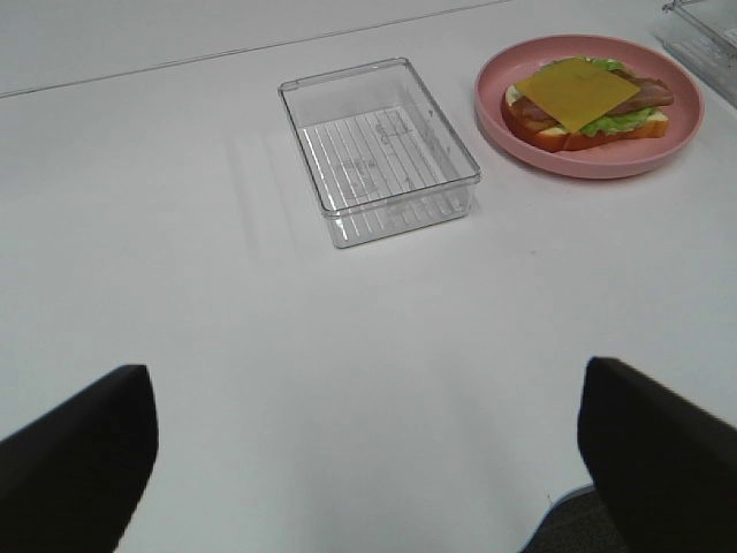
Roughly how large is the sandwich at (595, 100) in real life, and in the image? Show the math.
True size ~ 15.6 cm
Edge pixels: (502, 115), (668, 89)
Size in pixels = sqrt((668 - 502)**2 + (115 - 89)**2) = 168 px
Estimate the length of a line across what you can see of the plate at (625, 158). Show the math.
True size ~ 20.5 cm
Edge pixels: (476, 106), (703, 106)
Size in pixels = 703 - 476 = 227 px
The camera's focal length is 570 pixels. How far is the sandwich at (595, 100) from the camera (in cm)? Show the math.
Depth = focal length * true size / size in pixels = 570 * 15.6 / 168 = 52.9 cm
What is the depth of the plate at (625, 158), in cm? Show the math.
Depth = focal length * true size / size in pixels = 570 * 20.5 / 227 = 51.5 cm
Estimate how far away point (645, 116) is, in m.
0.526
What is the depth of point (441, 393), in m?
0.385
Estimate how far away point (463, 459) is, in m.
0.356
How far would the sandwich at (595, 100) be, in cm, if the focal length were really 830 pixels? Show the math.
Depth = focal length * true size / size in pixels = 830 * 15.6 / 168 = 77.1 cm
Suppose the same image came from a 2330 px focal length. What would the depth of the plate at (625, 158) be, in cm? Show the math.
Depth = focal length * true size / size in pixels = 2330 * 20.5 / 227 = 210.4 cm
